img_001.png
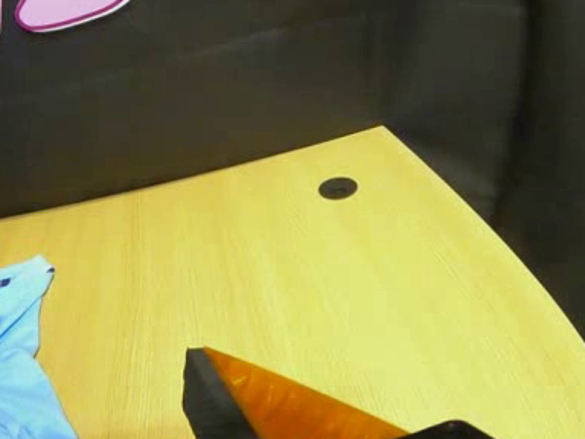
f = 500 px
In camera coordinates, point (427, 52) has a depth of 71.3 cm.
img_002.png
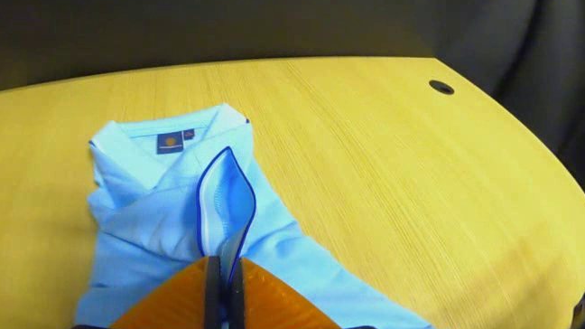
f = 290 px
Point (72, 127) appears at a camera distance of 26.7 cm.
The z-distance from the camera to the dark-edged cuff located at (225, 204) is 21.9 cm.
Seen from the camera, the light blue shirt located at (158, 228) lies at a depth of 19.3 cm.
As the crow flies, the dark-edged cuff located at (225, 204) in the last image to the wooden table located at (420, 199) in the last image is 18.9 cm.
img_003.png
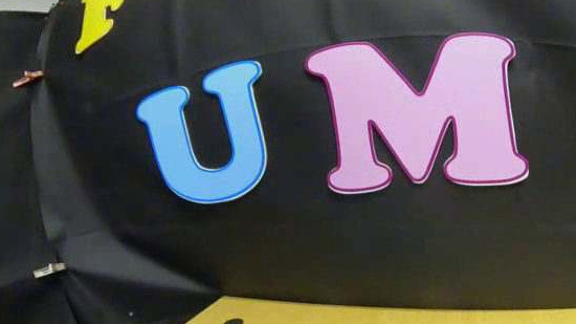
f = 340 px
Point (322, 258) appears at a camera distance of 67.0 cm.
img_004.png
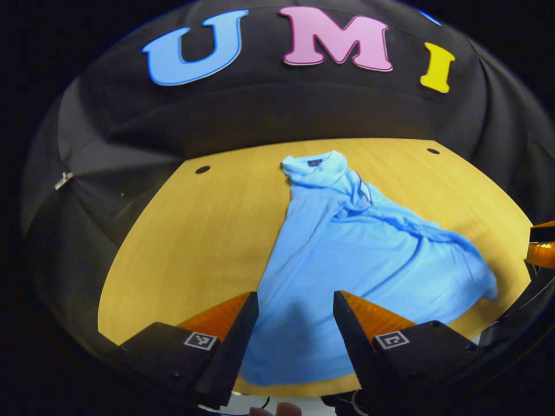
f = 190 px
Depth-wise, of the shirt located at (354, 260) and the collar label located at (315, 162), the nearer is the shirt.
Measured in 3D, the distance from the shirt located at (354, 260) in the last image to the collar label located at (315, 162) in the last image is 32.6 cm.
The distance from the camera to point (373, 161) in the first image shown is 69.6 cm.
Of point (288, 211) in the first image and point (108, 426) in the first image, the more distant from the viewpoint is point (288, 211) in the first image.
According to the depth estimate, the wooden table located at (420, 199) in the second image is 27.2 cm from the camera.
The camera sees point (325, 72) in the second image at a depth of 43.9 cm.
